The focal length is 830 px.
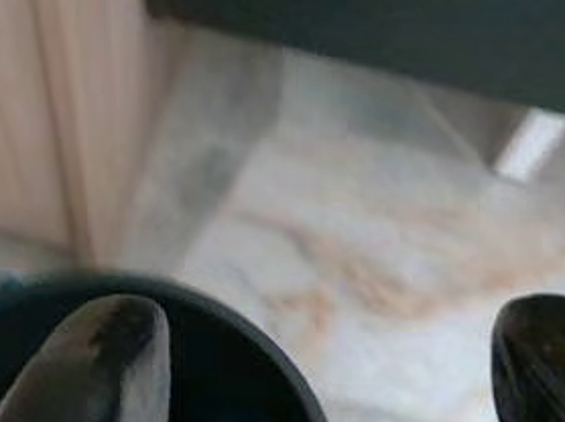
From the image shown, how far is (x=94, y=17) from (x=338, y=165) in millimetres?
434

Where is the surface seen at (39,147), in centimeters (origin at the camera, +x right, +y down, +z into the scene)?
(-17.4, -4.5, 57.9)

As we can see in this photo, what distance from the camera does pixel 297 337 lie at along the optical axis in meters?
0.81

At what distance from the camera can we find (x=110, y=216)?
738 millimetres

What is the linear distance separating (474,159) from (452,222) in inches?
3.39

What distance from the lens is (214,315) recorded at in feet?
1.66

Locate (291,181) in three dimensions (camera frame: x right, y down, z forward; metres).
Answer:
(0.006, -0.030, 0.886)

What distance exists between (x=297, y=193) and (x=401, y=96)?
0.18 metres

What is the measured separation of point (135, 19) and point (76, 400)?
59.3 cm

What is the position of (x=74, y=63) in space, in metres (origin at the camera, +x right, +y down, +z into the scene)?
(-0.127, -0.088, 0.495)

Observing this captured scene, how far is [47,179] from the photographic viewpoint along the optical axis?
618 millimetres

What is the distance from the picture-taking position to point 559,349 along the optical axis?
0.269ft

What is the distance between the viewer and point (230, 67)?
3.092ft

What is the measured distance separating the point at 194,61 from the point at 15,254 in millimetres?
300

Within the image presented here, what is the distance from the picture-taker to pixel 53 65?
1.626 feet

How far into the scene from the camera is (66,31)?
1.543 feet

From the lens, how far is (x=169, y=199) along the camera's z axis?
2.810 feet

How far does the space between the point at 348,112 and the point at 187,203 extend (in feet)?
0.70
